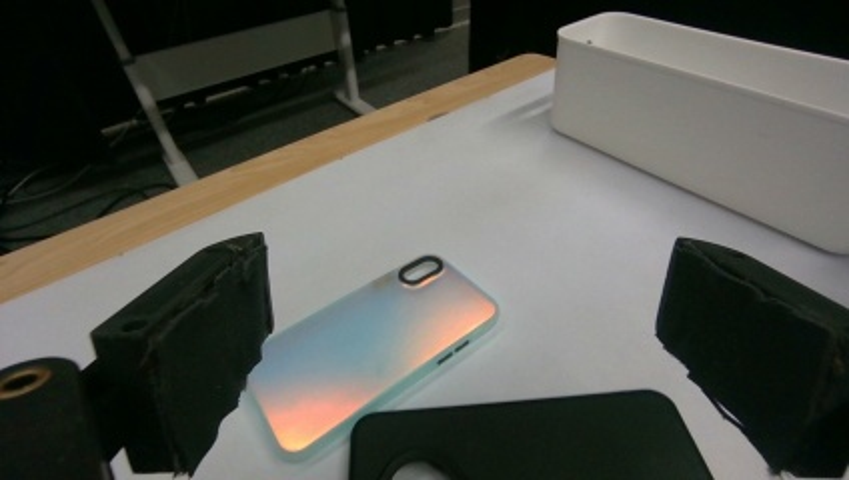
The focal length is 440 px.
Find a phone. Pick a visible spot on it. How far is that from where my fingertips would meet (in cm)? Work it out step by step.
Where the fingertips would meet: at (461, 269), depth: about 11.4 cm
Phone: at (343, 361), depth: about 25.2 cm
Forward = object depth - fingertip depth = 25.2 - 11.4 = 13.8 cm
Right of the fingertips: about -5.7 cm
Down from the fingertips: about 6.3 cm
Total distance = sqrt(forward^2 + right^2 + down^2) = sqrt(13.8^2 + (-5.7)^2 + 6.3^2) = 16.2 cm
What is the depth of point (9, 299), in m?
0.321
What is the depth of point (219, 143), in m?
1.738
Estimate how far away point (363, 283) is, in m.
0.301
